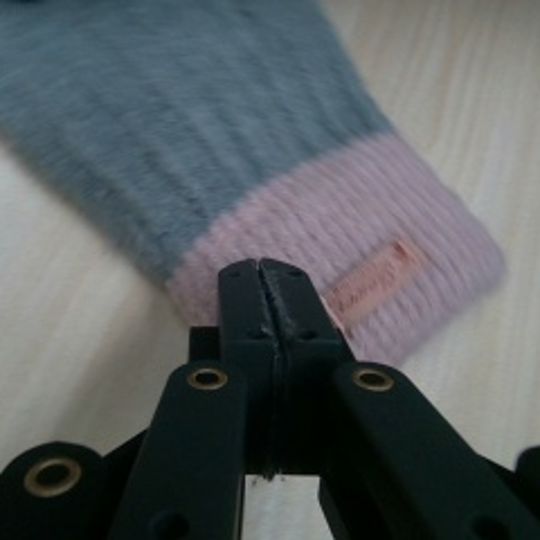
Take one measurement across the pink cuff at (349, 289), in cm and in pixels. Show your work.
Actual size ≈ 6.1 cm
Endpoints: (262, 187), (406, 355)
Apparent size = √((406 - 262)² + (355 - 187)²) = 221 px
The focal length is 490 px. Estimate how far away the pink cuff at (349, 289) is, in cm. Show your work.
Distance = focal length · actual size / apparent size = 490 · 6.1 / 221 = 13.5 cm
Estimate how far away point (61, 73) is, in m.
0.135
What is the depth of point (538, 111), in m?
0.181
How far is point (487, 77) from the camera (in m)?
0.180
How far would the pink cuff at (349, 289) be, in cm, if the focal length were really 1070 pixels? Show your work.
Distance = focal length · actual size / apparent size = 1070 · 6.1 / 221 = 29.5 cm
